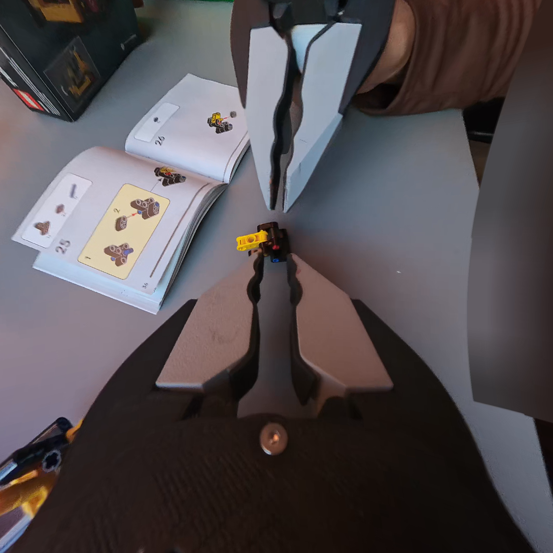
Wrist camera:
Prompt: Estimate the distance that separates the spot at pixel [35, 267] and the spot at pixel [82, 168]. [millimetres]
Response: 79 mm

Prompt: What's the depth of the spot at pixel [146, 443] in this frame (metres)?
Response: 0.049 m

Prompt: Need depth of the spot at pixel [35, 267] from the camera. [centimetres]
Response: 16.8 cm

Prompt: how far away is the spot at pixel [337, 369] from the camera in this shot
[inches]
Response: 2.7 in

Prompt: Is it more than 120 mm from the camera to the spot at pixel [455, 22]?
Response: yep

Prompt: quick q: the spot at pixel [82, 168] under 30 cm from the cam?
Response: yep

